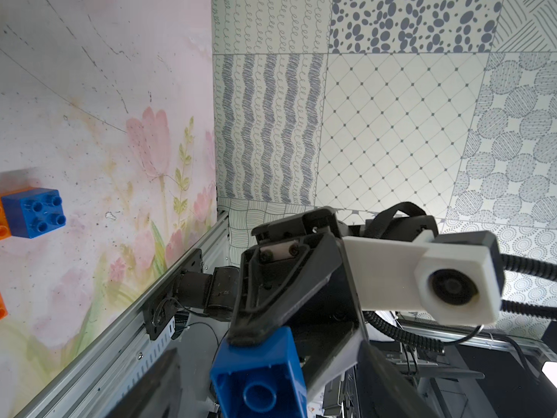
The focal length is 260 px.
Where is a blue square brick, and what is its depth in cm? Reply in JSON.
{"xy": [34, 209], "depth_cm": 20.4}
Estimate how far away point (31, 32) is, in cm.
21.8
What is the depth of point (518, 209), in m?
0.633
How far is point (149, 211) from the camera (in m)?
0.405
